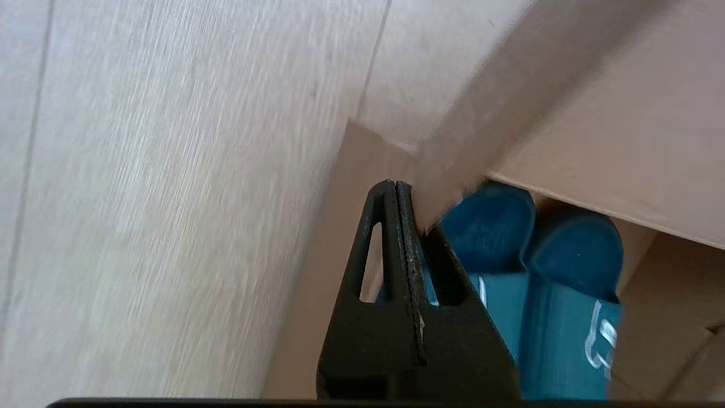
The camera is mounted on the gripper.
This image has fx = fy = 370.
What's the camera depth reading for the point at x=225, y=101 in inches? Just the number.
10.5
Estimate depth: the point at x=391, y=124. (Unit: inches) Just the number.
12.2
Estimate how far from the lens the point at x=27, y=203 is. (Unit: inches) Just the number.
9.5
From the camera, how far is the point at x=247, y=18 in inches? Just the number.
10.4
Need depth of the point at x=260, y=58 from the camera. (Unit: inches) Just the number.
10.6
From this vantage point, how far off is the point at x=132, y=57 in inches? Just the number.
9.7
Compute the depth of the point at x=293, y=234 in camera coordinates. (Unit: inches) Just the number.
11.8
